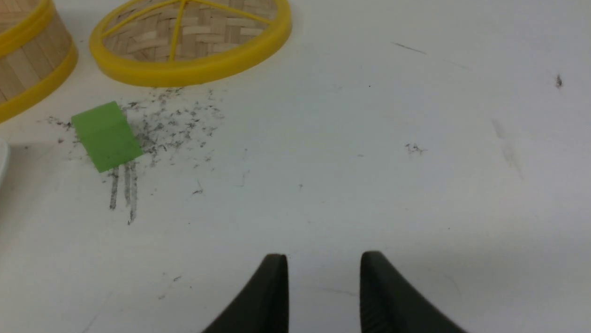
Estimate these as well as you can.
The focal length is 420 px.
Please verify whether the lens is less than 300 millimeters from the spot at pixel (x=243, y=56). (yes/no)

No

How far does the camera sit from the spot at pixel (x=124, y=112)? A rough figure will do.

The depth of the spot at pixel (x=124, y=112) is 39 centimeters.

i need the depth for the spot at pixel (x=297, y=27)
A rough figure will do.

Measured from the camera, the spot at pixel (x=297, y=27) is 49 centimeters away.

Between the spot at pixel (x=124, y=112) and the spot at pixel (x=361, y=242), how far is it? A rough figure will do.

distance from the spot at pixel (x=361, y=242) to the spot at pixel (x=124, y=112) is roughly 26 centimeters

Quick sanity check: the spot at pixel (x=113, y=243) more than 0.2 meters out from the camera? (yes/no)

Yes

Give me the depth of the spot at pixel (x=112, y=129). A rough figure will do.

Relative to the camera, the spot at pixel (x=112, y=129) sits at a depth of 32 centimeters.

